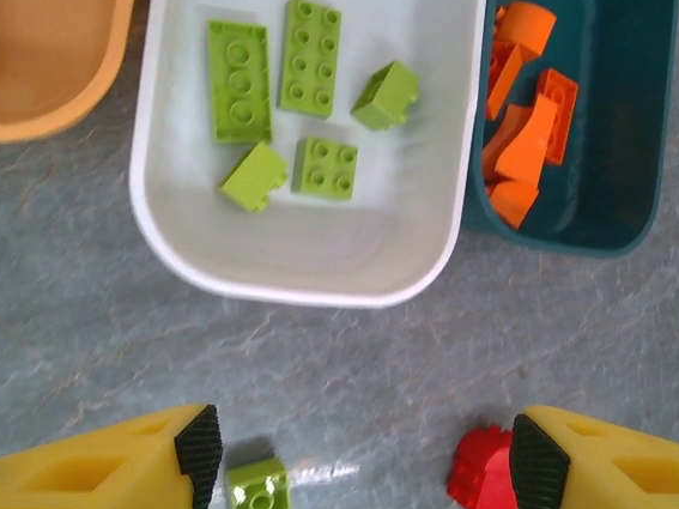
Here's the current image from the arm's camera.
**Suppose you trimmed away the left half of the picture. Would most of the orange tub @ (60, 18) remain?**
no

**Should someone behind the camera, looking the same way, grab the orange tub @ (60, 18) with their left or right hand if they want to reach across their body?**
right

